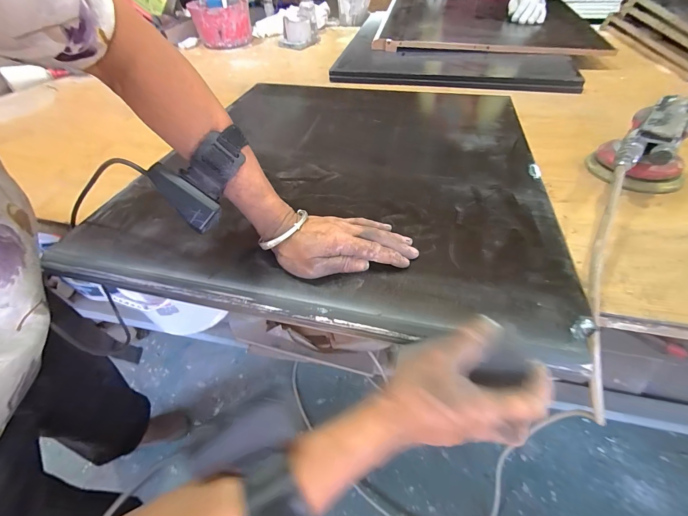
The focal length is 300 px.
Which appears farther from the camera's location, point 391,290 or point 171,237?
point 171,237

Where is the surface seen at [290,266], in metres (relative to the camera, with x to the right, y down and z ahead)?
(-0.055, 0.009, 0.302)

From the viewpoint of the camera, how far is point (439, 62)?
755mm

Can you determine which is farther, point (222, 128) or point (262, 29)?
point (262, 29)

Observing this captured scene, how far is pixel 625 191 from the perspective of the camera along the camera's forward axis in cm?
40.5

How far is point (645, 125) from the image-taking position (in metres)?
0.366

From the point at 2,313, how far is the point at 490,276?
38.7cm

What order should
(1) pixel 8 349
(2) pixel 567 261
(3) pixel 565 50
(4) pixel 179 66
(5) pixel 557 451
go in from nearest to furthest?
(1) pixel 8 349
(4) pixel 179 66
(2) pixel 567 261
(3) pixel 565 50
(5) pixel 557 451

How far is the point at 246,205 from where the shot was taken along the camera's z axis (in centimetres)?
29.2

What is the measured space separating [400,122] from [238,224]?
14.44 inches

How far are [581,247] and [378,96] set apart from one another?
1.621ft

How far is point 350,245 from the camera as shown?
11.54 inches

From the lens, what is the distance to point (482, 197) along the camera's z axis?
389 millimetres

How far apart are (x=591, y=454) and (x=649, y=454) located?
16.3 centimetres

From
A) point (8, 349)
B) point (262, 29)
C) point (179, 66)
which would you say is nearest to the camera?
point (8, 349)

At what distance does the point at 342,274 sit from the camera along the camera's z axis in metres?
0.309

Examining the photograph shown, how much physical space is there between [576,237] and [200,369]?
3.720 ft

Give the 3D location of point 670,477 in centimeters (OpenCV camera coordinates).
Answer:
(87.5, 58.9, 79.3)

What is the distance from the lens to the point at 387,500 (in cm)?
77.7

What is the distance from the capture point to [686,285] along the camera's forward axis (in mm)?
297

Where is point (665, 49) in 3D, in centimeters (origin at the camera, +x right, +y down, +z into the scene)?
(82.7, -53.7, 76.1)

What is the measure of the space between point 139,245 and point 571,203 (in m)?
0.548

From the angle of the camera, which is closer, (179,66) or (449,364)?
(449,364)
